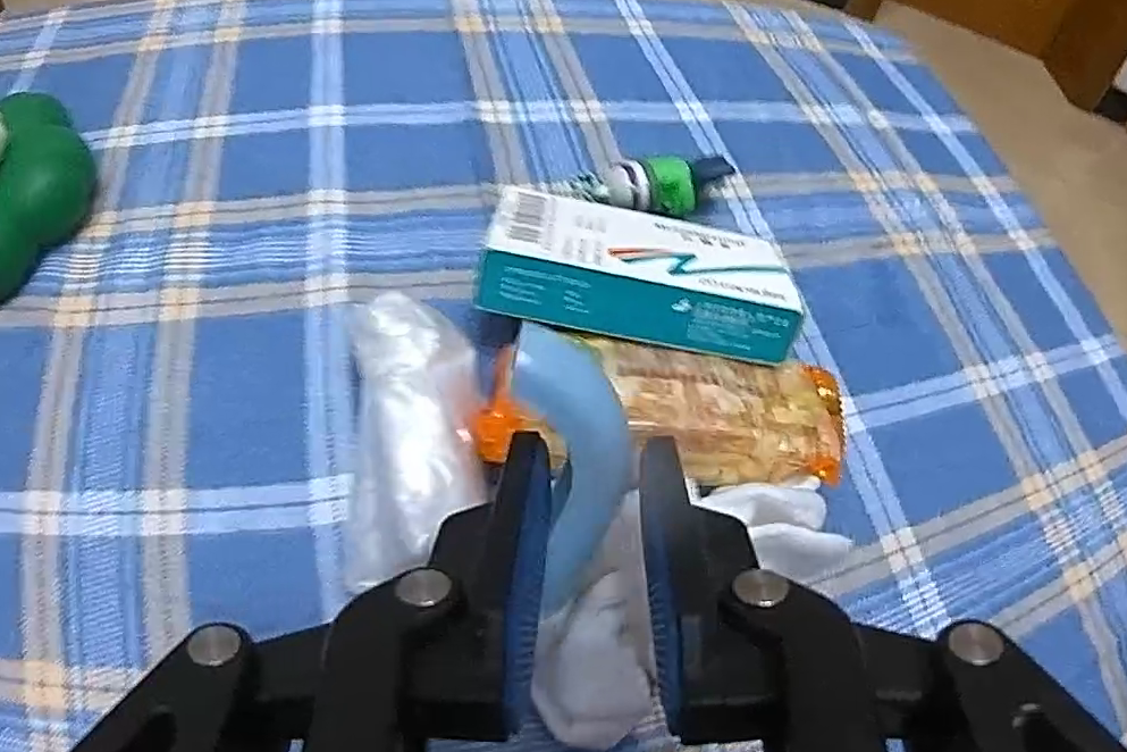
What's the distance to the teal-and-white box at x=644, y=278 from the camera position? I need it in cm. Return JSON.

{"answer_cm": 18.1}

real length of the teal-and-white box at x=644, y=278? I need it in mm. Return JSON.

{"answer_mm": 88}

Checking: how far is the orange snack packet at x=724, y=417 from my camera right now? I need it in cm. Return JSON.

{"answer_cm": 17.4}

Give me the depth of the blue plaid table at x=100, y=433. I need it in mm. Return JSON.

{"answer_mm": 153}

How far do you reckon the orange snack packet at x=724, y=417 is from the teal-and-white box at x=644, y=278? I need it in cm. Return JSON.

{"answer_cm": 4.1}

